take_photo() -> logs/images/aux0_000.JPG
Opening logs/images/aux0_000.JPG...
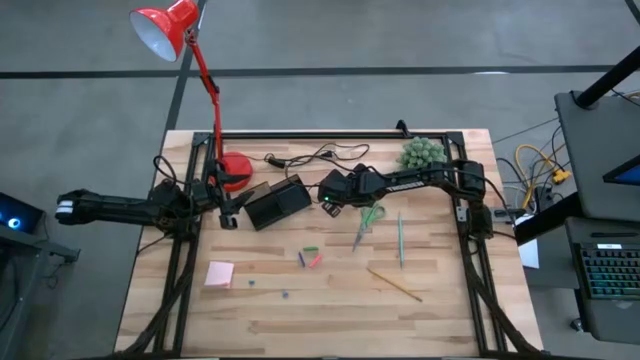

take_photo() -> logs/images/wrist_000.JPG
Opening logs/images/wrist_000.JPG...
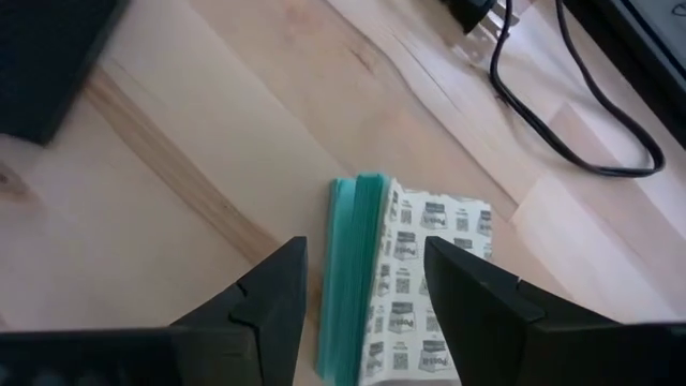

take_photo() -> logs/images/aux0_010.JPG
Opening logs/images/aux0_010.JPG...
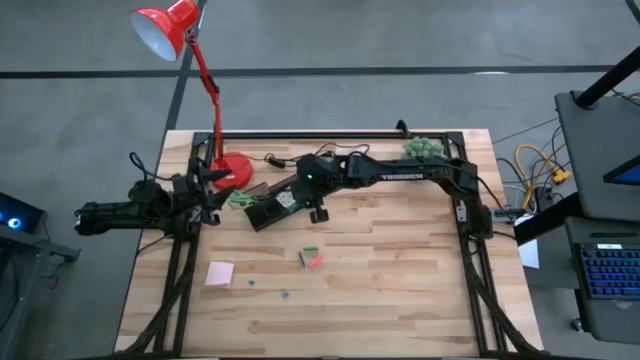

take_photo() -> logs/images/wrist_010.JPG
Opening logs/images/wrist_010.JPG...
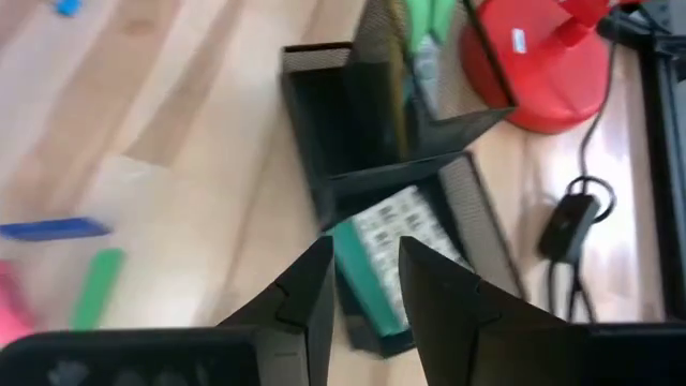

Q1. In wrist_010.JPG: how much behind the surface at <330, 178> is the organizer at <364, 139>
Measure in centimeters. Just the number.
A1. 6.4

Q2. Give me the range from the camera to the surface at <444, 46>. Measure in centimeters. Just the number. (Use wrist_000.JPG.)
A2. 18.2

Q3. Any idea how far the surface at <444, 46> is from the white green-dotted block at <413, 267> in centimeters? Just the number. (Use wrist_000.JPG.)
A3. 11.6

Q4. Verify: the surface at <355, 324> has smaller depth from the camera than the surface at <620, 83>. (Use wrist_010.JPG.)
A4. yes

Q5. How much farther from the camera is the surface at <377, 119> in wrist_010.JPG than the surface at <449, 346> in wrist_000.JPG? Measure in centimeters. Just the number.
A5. 16.0

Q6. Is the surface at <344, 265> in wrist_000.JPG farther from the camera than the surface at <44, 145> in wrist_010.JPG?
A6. no

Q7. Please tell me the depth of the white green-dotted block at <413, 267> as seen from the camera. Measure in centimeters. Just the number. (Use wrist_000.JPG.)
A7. 14.6

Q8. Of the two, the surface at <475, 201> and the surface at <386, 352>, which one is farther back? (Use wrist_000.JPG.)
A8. surface at <475, 201>

